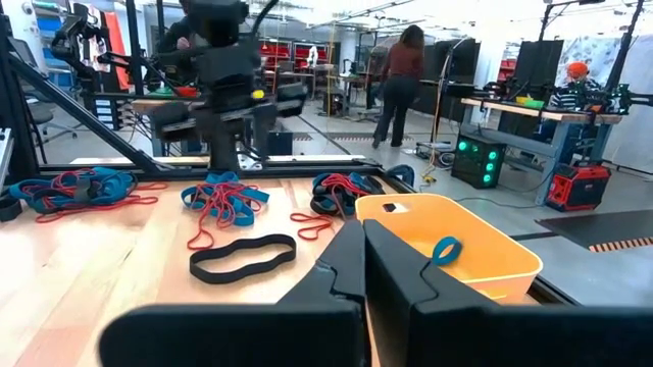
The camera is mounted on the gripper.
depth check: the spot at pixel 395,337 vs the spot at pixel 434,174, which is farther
The spot at pixel 434,174.
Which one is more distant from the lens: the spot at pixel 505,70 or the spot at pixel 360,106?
The spot at pixel 360,106.
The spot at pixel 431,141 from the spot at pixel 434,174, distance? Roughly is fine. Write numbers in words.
Ninety-four centimetres.
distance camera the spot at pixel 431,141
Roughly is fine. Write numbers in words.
Four hundred forty-eight centimetres.
